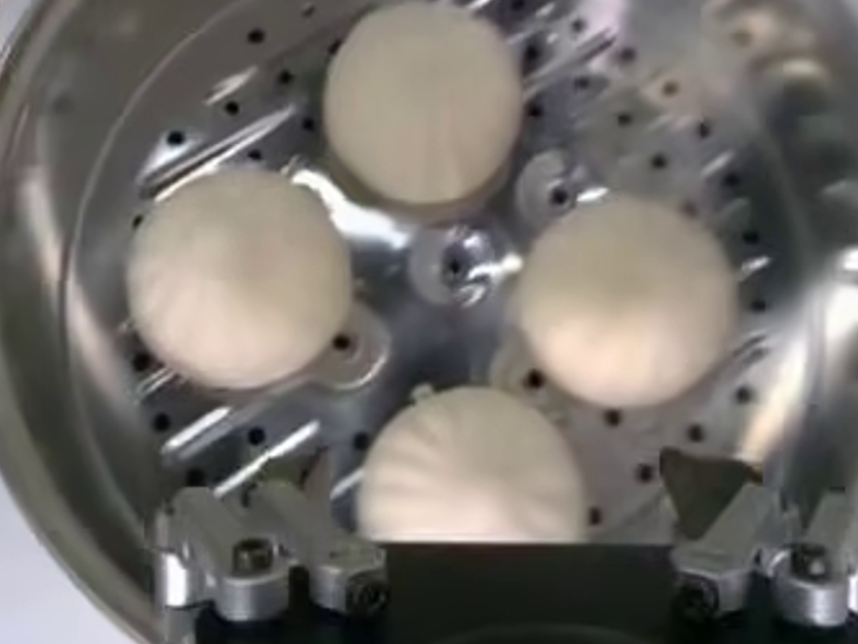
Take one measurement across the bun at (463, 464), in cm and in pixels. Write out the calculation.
Actual size: about 6.9 cm
Endpoints: (364, 464), (578, 464)
Apparent size = 578 - 364 = 214 px
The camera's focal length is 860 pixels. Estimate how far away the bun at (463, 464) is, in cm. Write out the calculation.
Distance = focal length * actual size / apparent size = 860 * 6.9 / 214 = 27.7 cm
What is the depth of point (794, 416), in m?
0.297
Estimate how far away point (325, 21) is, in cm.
34.9
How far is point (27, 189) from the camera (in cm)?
27.0
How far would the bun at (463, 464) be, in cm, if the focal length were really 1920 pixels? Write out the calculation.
Distance = focal length * actual size / apparent size = 1920 * 6.9 / 214 = 61.9 cm
